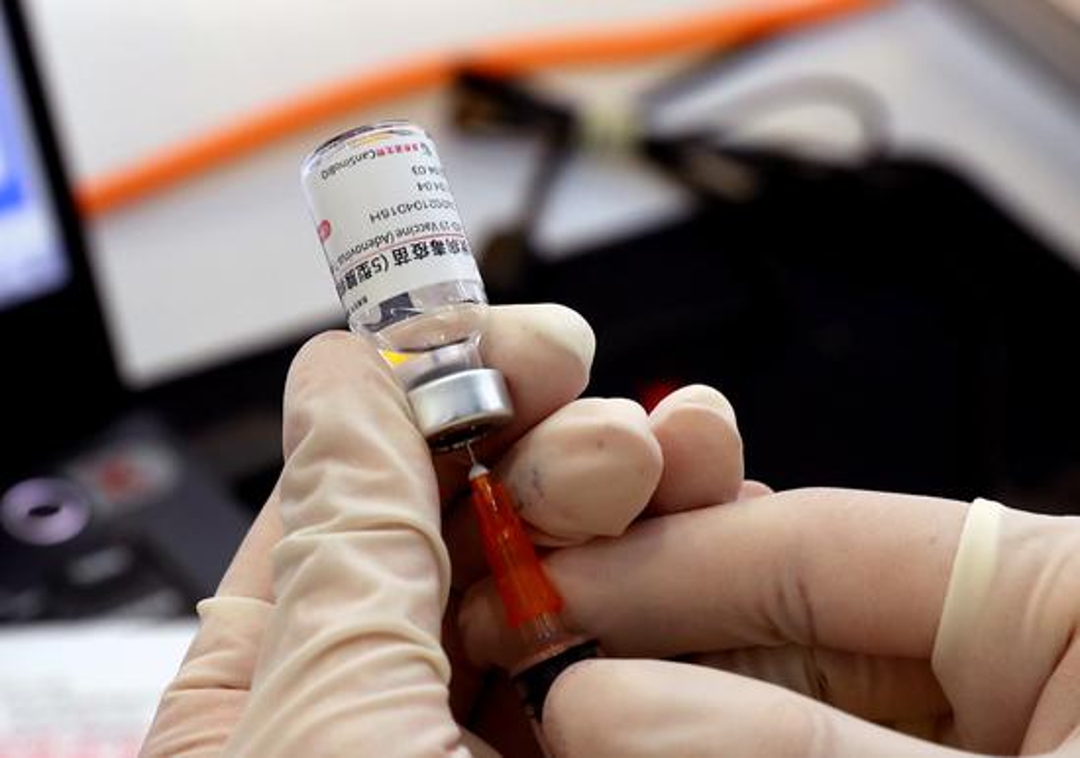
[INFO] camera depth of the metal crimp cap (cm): 23.8
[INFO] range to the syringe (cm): 24.6
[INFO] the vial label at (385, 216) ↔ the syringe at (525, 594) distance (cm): 4.7
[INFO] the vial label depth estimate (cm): 23.4
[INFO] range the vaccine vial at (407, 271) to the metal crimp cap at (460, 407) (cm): 1.7
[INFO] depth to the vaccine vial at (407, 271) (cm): 23.3
